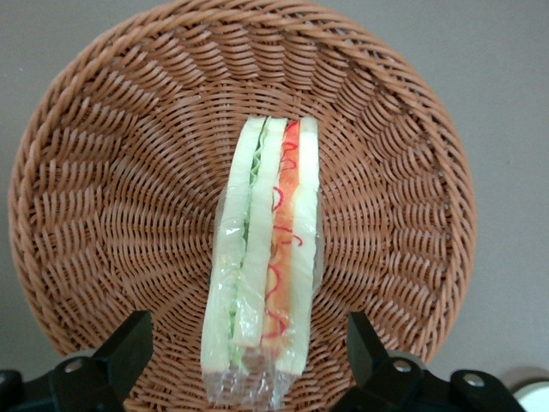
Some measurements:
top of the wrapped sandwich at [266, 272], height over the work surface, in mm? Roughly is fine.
136 millimetres.

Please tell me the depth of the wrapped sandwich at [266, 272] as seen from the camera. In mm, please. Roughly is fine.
155 millimetres.

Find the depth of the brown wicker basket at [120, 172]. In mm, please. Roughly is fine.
244 millimetres.

